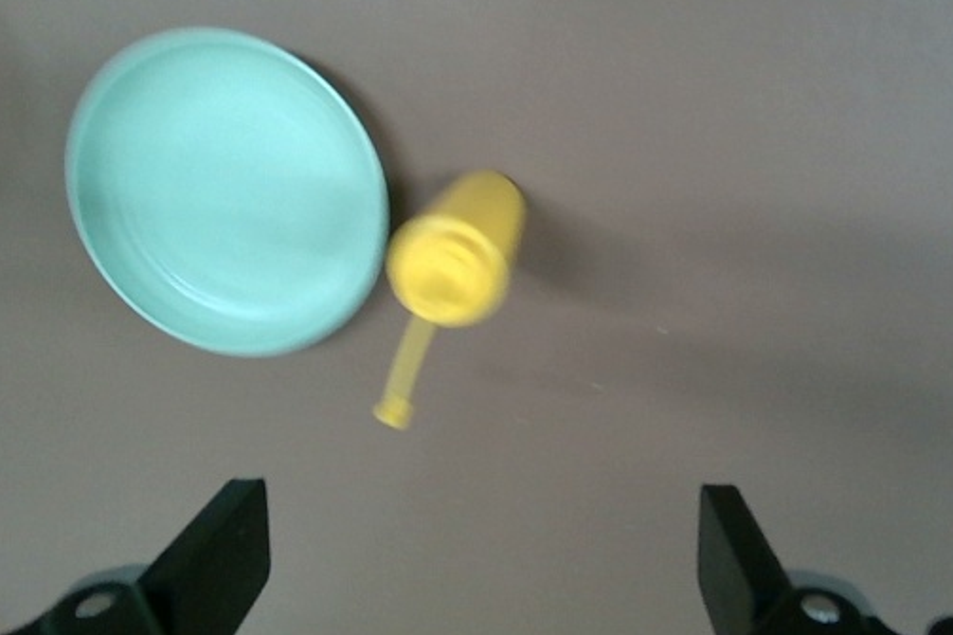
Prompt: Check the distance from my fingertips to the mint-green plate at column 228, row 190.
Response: 35.9 cm

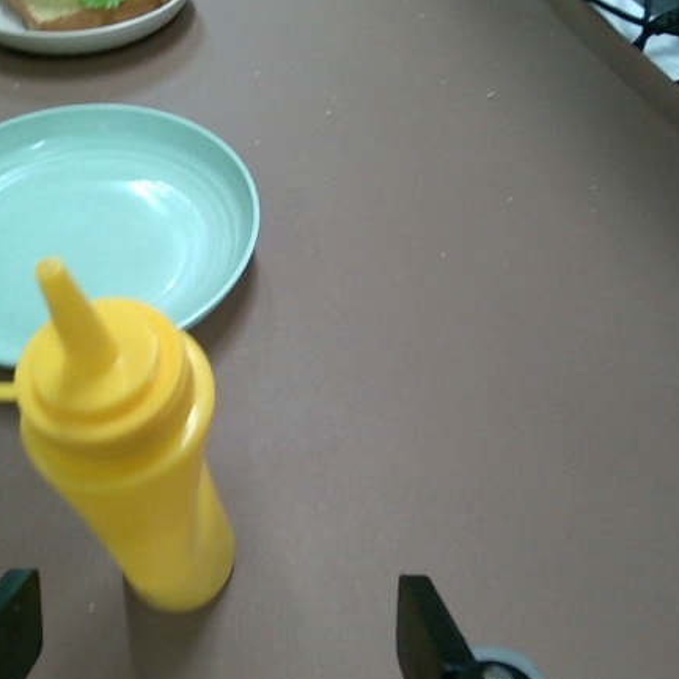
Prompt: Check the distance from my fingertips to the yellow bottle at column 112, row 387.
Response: 7.0 cm

